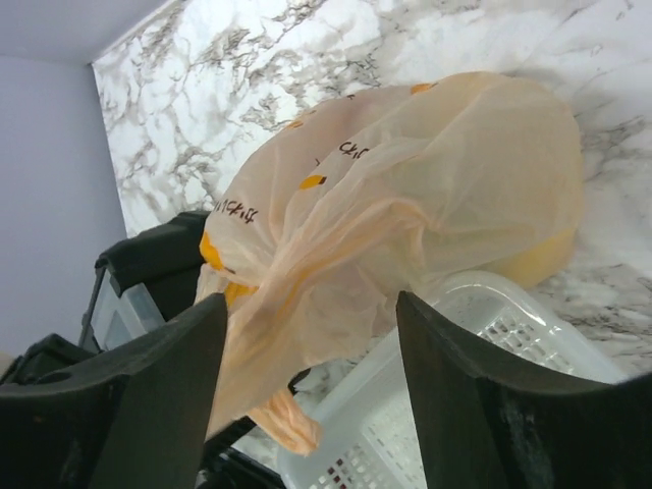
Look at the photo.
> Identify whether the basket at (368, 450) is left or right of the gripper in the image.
right
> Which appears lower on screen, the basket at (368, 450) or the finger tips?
the basket at (368, 450)
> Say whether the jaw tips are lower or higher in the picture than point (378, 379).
higher
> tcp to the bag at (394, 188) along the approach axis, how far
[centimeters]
about 5.1 cm
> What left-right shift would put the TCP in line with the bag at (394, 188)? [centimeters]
3.5 cm to the right
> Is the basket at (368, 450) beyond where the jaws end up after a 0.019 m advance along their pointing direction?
yes
